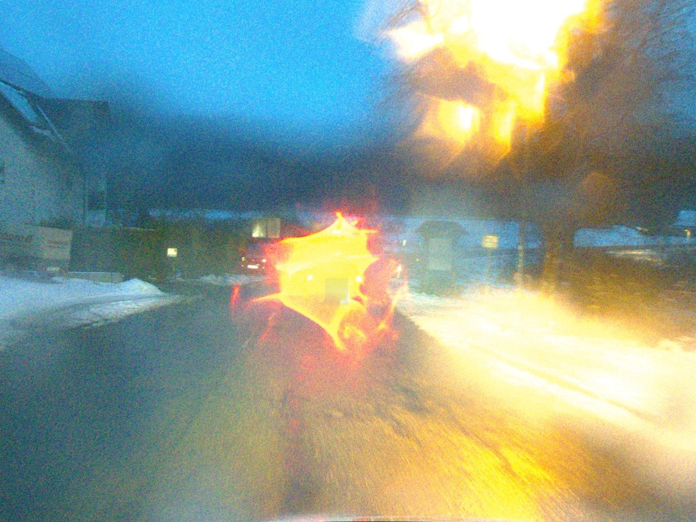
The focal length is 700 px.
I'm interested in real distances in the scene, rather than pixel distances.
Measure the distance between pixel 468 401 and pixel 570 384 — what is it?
1.44 metres

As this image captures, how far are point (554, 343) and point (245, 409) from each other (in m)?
6.26

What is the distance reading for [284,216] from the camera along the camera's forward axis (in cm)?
4707

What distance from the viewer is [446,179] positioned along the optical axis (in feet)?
69.7

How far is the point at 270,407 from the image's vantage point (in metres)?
7.31

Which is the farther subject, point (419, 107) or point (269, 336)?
point (419, 107)

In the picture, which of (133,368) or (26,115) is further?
(26,115)

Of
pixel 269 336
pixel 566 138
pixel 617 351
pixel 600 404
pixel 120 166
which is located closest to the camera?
pixel 600 404

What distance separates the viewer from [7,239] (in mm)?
20921

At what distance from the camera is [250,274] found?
38.5 metres

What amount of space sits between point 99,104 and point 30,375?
1217 inches

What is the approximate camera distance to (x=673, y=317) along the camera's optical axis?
37.8 ft

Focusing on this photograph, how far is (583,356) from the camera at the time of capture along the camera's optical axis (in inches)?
399

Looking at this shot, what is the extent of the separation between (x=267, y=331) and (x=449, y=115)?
6.35 metres

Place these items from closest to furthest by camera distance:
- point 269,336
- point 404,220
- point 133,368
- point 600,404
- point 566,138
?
point 600,404, point 133,368, point 269,336, point 566,138, point 404,220

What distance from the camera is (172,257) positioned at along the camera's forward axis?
93.9 ft

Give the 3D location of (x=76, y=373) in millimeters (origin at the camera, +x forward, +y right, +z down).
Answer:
(9165, -3485, 1377)

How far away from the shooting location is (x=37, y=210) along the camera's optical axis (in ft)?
106

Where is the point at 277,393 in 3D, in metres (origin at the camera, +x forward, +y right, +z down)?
(8.07, -0.81, 1.45)

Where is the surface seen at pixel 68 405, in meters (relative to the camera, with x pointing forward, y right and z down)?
(7.33, -2.87, 1.41)

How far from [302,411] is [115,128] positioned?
113ft

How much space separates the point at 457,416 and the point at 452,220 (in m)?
21.7

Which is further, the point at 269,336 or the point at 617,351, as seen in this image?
the point at 269,336
